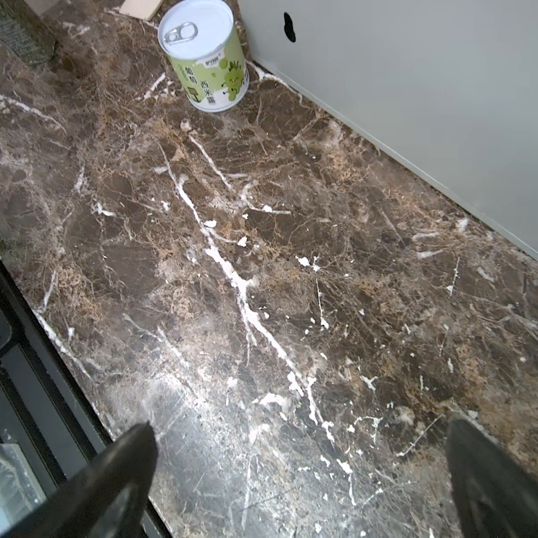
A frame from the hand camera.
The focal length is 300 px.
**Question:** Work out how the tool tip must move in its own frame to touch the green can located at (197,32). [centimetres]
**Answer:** Move 9.4 centimetres left, 14.4 centimetres up and 29.2 centimetres forward.

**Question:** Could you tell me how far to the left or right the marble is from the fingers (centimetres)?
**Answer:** Close to 2.2 centimetres left.

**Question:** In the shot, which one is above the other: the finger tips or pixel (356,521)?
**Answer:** The finger tips appear above pixel (356,521) in the shot.

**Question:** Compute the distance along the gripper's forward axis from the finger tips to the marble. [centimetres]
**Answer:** Around 17.0 centimetres to go.

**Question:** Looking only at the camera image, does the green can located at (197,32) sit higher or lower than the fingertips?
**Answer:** The green can located at (197,32) is higher in the camera image.

